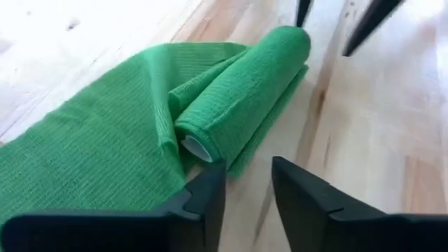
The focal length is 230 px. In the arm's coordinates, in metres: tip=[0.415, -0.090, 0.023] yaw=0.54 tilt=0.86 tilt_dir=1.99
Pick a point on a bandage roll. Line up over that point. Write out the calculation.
Bandage roll: pixel (241, 91)
Going straight down, the gripper lands at: (235, 184)
Offset right in the image: about -0.003 m
Offset up in the image: about 0.040 m
Image right, in the arm's axes = (cos(yaw), sin(yaw)) = (cos(0.54), sin(0.54)) = (0.858, 0.514)
Image up, in the arm's axes = (-sin(yaw), cos(yaw)) = (-0.514, 0.858)
Move = offset right * image right + offset up * image up = -0.003 * (0.858, 0.514) + 0.040 * (-0.514, 0.858) = (-0.023, 0.033) m
New position = tip + move = (0.415, -0.090) + (-0.023, 0.033) = (0.392, -0.057) m
Length of the move = sqrt((-0.023)^2 + 0.033^2) = 0.040 m
Lined up before moving (within 0.02 m)? 0.040 >= 0.02, so no
